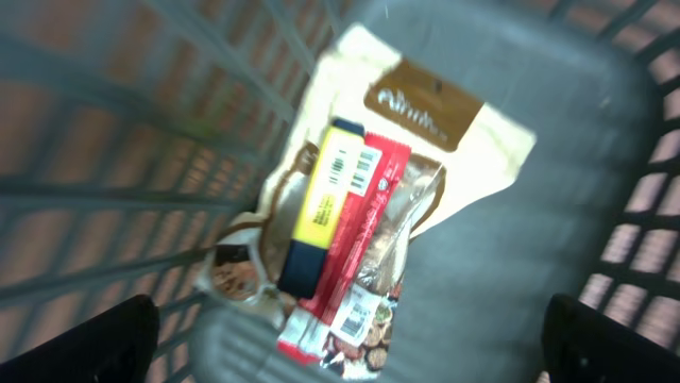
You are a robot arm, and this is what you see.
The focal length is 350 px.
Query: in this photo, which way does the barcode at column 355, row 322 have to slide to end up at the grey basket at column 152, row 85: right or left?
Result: Left.
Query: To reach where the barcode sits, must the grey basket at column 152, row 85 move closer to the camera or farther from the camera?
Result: Farther.
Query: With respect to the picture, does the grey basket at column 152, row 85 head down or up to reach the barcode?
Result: Down.
